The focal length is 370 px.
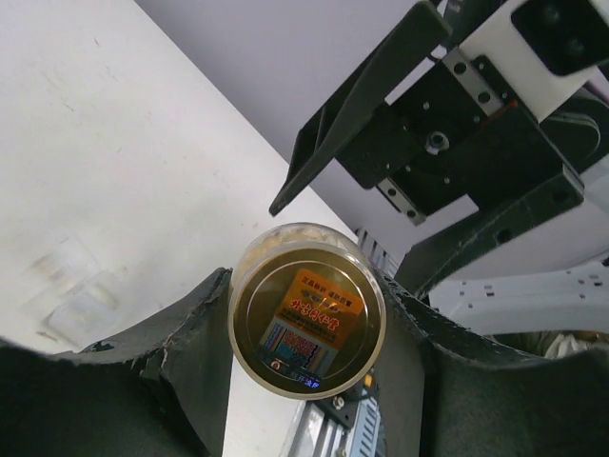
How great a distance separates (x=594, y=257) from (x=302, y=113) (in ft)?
1.894

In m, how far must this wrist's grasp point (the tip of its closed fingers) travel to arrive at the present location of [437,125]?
0.125

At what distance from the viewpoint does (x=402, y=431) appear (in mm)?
96

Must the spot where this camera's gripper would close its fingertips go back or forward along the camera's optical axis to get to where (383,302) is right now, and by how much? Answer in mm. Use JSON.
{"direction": "back", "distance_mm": 33}

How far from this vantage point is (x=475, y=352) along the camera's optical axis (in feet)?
0.222

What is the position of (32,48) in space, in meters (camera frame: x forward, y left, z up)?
(0.425, 0.313, 0.212)

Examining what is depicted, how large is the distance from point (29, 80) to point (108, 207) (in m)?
0.168

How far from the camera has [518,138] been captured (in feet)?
0.634

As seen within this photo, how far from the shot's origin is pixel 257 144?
649 millimetres

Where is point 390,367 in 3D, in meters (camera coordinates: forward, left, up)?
(0.109, -0.025, -0.039)

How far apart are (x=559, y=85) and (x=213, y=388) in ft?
0.679

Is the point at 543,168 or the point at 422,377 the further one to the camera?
the point at 543,168

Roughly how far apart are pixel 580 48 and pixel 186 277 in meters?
0.369

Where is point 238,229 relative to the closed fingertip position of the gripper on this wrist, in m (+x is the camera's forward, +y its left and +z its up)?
(0.351, 0.089, 0.021)

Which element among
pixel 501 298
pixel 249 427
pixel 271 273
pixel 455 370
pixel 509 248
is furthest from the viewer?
pixel 509 248

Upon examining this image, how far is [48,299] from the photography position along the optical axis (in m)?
0.298

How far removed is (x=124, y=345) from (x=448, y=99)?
0.196 metres

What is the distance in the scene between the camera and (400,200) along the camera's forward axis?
24.5 centimetres

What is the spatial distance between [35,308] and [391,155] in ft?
0.956

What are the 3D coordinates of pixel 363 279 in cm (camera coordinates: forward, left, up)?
(9.8, -1.5, -1.2)

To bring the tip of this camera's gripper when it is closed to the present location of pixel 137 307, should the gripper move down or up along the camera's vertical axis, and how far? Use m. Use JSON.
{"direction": "down", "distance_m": 0.052}

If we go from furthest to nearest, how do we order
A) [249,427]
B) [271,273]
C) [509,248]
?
[509,248]
[249,427]
[271,273]

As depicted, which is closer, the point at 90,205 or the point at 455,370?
the point at 455,370

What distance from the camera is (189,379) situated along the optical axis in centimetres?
8.4

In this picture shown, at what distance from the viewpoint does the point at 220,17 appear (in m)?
0.640

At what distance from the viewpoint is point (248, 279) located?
0.106 metres

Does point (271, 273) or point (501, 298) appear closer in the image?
point (271, 273)
